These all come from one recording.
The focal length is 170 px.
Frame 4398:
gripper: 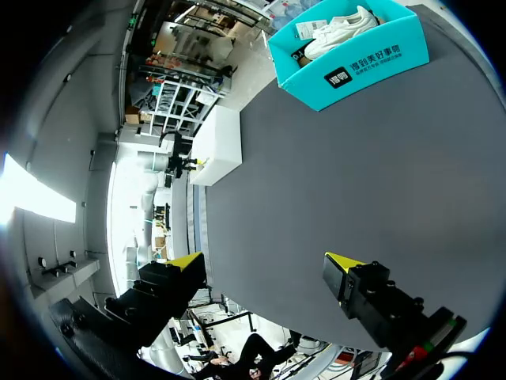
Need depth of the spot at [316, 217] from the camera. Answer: About 42.3 cm.
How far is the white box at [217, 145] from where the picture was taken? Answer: About 65.8 cm.
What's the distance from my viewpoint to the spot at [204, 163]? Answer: About 72.1 cm.
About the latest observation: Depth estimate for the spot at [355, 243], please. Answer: About 33.1 cm.
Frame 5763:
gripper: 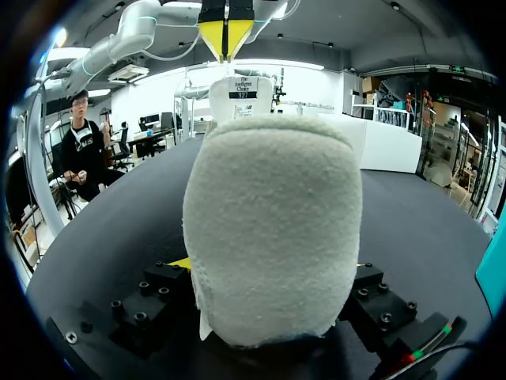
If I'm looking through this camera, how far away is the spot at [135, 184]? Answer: About 29.7 cm.
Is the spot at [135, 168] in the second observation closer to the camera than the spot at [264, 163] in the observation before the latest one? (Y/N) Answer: Y.
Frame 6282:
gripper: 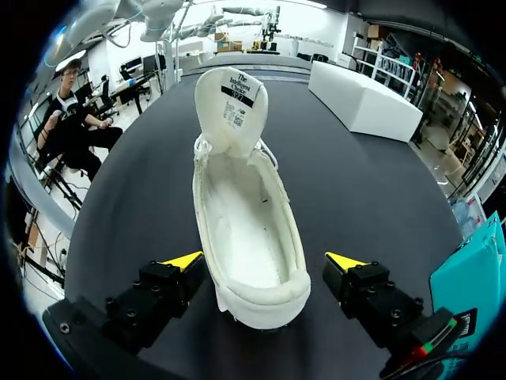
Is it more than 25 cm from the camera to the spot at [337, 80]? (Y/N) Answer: Y.
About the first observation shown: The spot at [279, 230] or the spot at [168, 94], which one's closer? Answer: The spot at [279, 230].
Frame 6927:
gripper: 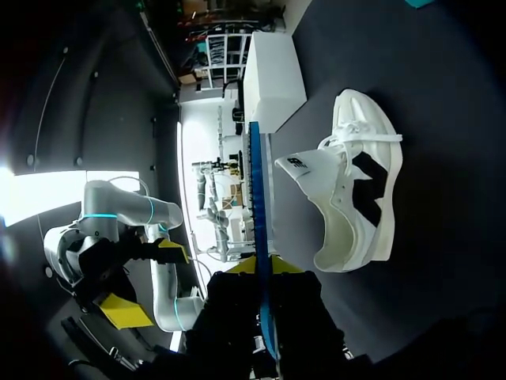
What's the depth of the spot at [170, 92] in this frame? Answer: About 356.7 cm.
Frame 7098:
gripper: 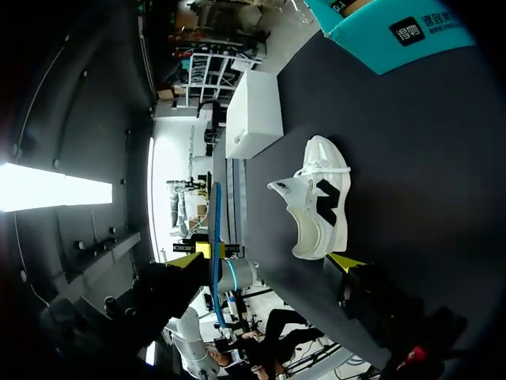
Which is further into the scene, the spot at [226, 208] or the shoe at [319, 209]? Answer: The spot at [226, 208].
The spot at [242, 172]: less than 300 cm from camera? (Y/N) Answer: Y.
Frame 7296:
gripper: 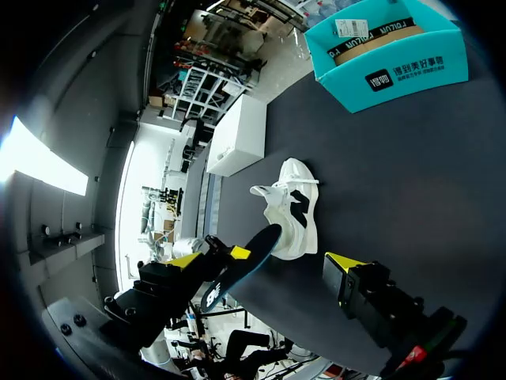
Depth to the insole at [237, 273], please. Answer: About 30.5 cm.
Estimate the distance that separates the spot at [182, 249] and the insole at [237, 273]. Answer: About 28.7 cm.
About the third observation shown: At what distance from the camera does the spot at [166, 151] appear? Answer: About 29.7 cm.
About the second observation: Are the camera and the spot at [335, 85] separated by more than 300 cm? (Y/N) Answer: Y.
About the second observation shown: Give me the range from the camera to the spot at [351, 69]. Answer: About 335.1 cm.
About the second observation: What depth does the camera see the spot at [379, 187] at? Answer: About 30.8 cm.
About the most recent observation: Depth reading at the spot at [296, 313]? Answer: About 40.5 cm.
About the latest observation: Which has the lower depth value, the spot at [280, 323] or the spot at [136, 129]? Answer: The spot at [280, 323].
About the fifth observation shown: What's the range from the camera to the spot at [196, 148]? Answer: About 397.3 cm.
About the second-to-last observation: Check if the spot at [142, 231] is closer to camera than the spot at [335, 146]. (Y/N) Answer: N.
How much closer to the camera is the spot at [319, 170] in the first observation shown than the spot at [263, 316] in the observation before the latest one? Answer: 262.6 cm.
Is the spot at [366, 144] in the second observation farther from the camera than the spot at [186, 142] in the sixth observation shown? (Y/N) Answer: N.
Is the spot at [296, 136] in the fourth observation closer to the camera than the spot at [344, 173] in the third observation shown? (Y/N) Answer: N.
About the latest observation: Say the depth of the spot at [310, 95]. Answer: About 50.7 cm.
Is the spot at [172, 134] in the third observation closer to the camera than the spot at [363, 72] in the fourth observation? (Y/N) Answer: N.
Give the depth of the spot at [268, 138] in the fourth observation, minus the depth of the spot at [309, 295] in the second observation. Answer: 86.7 cm.
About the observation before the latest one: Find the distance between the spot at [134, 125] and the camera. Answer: About 350.2 cm.
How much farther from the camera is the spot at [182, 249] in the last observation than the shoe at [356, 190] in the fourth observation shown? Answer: 30.0 cm.
